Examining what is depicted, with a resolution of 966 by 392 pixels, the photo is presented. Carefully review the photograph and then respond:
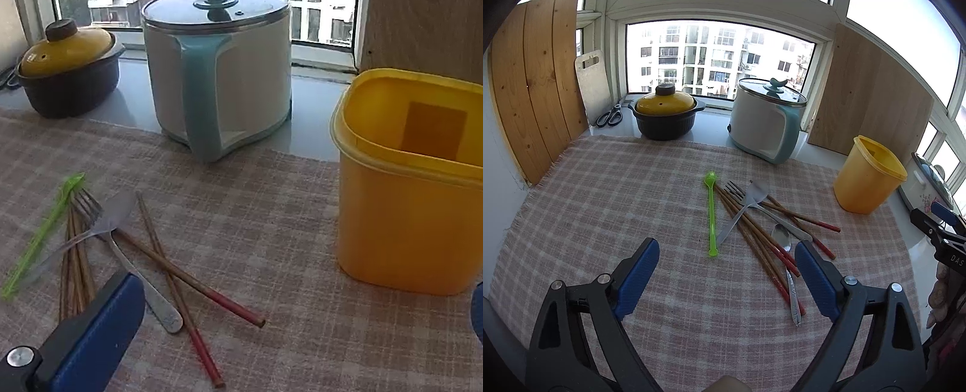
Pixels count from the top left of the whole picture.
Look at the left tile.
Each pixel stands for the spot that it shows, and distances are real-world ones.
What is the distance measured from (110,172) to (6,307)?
0.190 metres

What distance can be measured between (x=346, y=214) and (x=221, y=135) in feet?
0.523

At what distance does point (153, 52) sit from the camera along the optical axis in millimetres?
390

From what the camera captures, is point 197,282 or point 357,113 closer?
point 357,113

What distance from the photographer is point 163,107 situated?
1.434 ft

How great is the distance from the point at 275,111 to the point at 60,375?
0.398 metres

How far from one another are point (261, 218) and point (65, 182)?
22.9 cm

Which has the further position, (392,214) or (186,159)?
(186,159)

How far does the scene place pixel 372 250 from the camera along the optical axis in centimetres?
27.2

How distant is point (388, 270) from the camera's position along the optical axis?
28.2 cm

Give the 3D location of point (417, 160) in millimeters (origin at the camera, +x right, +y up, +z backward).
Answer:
(96, 19, -201)

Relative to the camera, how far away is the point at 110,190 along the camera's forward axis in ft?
1.336

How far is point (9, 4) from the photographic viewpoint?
630 millimetres

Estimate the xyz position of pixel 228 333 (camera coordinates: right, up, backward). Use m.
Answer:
(-0.012, -0.103, -0.285)

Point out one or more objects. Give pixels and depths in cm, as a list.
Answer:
- empty yellow container [430, 189]: 20.8 cm

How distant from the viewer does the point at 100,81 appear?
0.517m

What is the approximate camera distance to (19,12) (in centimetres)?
67.3

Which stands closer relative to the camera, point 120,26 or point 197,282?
point 197,282
